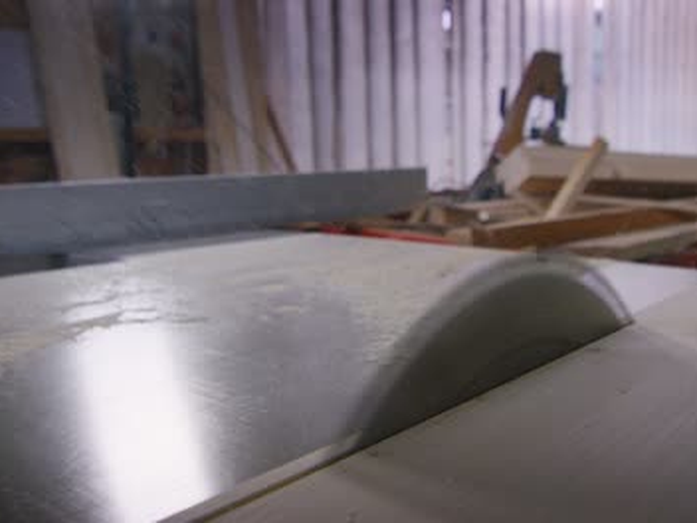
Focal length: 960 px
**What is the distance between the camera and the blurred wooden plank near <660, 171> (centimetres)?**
402 centimetres

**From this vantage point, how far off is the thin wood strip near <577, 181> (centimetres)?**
349 centimetres

